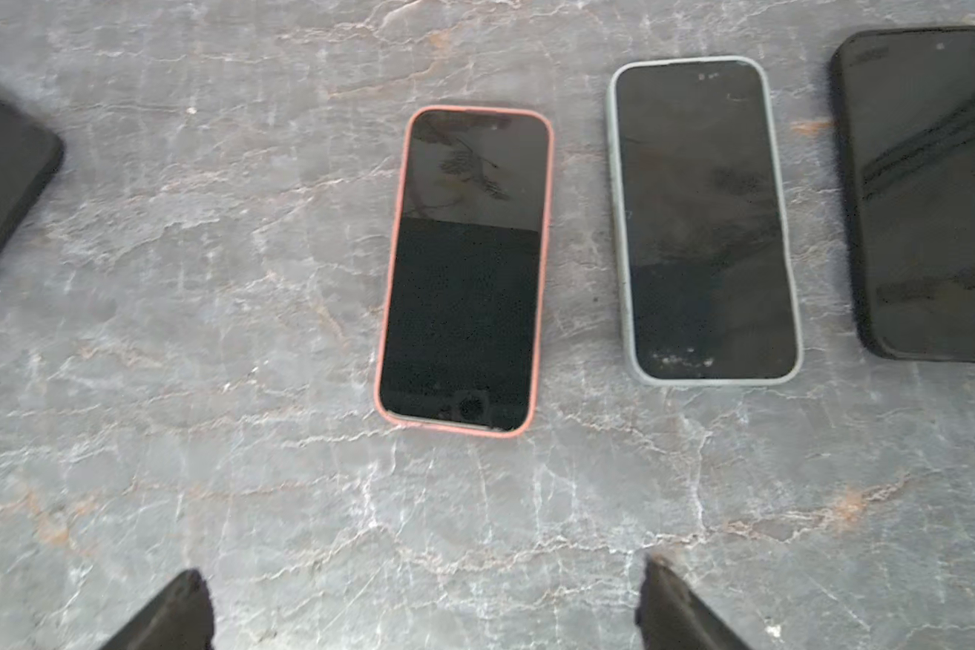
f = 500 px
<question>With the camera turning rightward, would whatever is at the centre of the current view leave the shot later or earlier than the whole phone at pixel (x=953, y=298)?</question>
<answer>earlier</answer>
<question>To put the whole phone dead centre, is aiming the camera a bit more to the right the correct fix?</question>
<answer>yes</answer>
